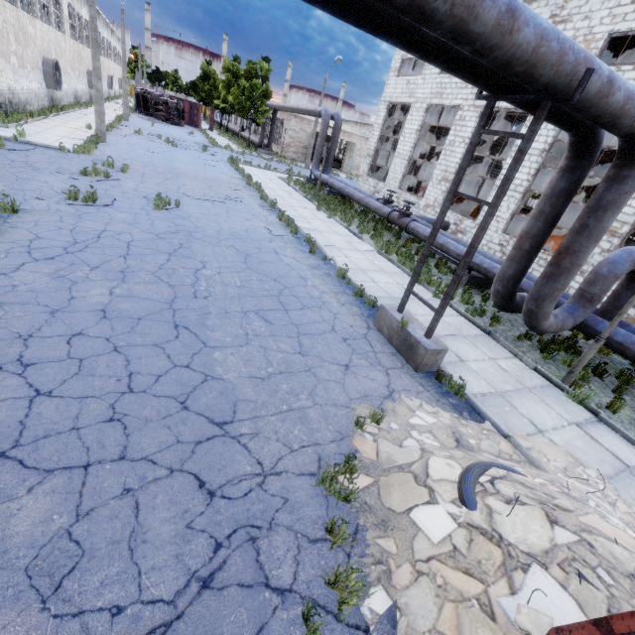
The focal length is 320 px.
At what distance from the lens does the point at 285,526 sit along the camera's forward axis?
3340mm

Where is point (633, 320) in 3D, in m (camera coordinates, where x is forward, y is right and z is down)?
(11.14, 11.09, 0.12)

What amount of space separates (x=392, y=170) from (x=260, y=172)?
10146mm

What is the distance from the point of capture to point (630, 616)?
144 centimetres

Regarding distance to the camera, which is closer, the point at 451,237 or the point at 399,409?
the point at 399,409

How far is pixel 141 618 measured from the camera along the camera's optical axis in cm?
250

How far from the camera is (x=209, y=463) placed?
12.2ft

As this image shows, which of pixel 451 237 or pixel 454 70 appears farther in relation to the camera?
pixel 451 237

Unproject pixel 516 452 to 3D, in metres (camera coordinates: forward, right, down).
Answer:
(5.09, 3.19, 2.17)

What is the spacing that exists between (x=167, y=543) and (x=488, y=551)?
298 cm

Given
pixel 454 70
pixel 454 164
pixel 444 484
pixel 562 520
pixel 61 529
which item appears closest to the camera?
pixel 61 529

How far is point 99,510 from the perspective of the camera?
9.98 ft

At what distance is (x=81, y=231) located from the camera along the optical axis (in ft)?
26.4

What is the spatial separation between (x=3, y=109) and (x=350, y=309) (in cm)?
2289

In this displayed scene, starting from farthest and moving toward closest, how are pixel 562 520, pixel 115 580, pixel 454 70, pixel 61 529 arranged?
pixel 454 70 > pixel 562 520 > pixel 61 529 > pixel 115 580

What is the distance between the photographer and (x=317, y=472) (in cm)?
397

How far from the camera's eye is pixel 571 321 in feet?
26.3

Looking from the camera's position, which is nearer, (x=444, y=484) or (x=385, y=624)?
(x=385, y=624)

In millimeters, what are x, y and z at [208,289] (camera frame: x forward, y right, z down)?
(7191, -2461, -640)

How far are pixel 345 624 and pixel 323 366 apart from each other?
11.6 ft

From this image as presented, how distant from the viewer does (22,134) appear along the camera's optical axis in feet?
48.4

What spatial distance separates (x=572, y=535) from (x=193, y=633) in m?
3.41

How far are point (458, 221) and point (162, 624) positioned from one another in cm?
1929
